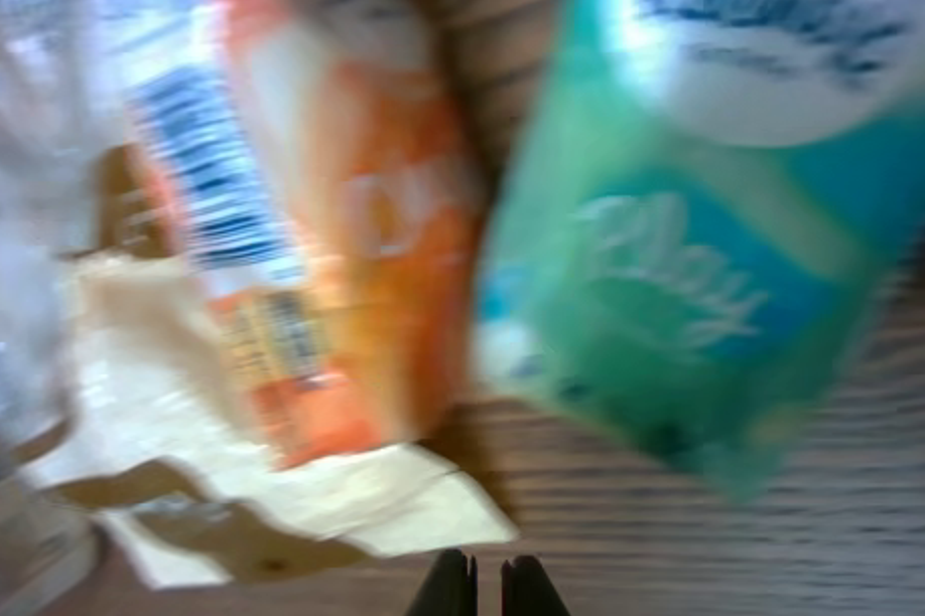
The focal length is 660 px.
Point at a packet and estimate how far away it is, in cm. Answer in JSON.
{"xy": [766, 121], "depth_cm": 7.6}
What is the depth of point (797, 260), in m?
0.08
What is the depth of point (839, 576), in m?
0.12
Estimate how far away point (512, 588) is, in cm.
7.9
